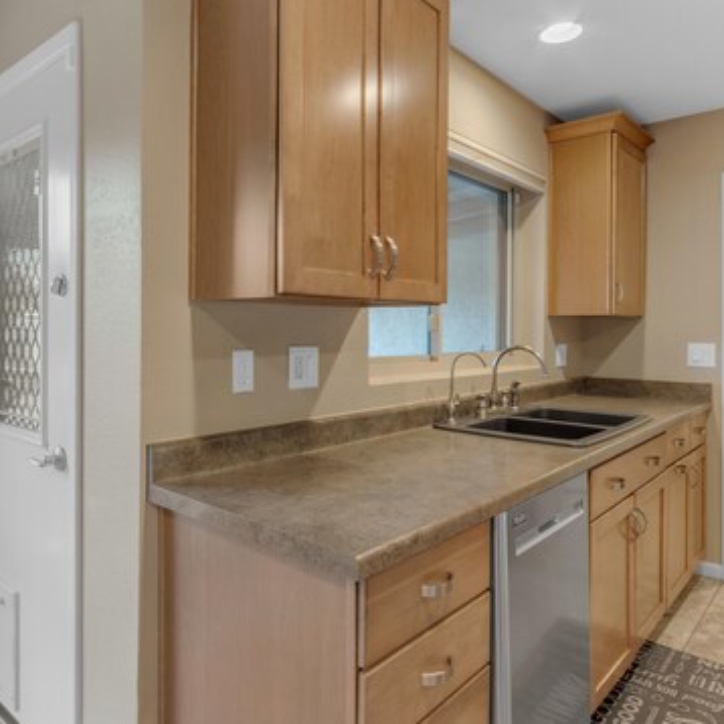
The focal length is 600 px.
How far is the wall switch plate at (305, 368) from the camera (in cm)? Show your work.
Endpoints: (303, 346), (303, 389)
Actual span ≈ 13.1 cm
Apparent span = 389 − 346 = 43 px
Distance = focal length × actual span / apparent span = 600 × 13.1 / 43 = 182.8 cm
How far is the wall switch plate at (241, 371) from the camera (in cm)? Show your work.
Endpoints: (243, 349), (243, 393)
Actual span ≈ 12.0 cm
Apparent span = 393 − 349 = 44 px
Distance = focal length × actual span / apparent span = 600 × 12.0 / 44 = 163.6 cm
